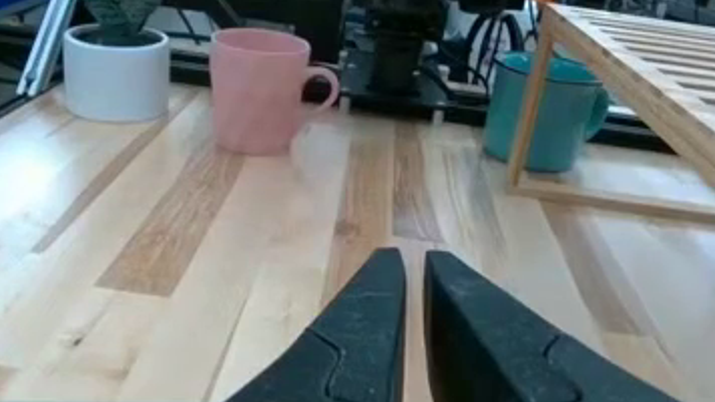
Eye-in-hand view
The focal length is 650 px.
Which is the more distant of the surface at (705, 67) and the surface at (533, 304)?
the surface at (533, 304)

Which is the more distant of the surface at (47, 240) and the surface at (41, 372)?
the surface at (47, 240)

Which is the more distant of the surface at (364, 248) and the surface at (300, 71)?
the surface at (300, 71)

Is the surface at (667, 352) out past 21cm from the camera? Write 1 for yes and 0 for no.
1

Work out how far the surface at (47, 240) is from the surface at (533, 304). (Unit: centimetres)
33.0cm

